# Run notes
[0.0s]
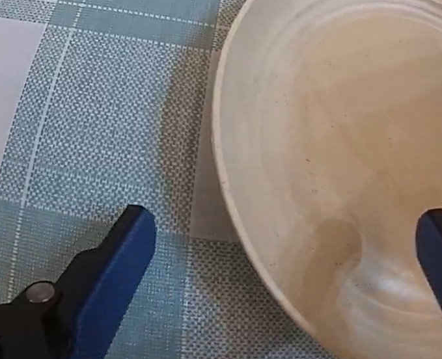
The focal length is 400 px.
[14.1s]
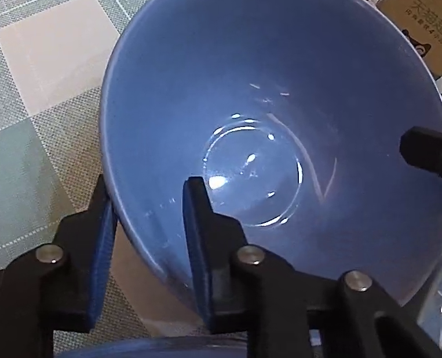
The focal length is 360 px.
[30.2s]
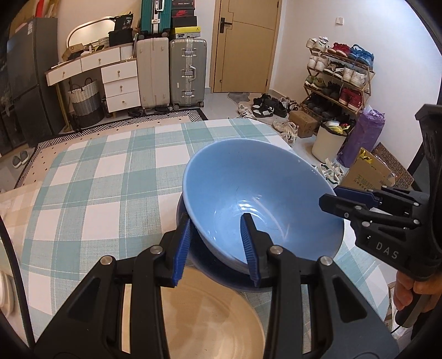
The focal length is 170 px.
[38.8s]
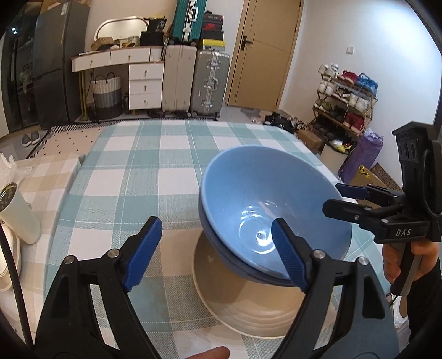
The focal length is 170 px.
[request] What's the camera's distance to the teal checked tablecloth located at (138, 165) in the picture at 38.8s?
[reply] 39.8 centimeters
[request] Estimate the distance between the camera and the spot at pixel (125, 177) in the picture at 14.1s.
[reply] 12.7 centimeters
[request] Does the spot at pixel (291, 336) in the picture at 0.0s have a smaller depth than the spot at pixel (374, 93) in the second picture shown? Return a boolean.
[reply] True
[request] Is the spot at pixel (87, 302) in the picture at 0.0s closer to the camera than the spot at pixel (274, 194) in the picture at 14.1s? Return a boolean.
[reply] True
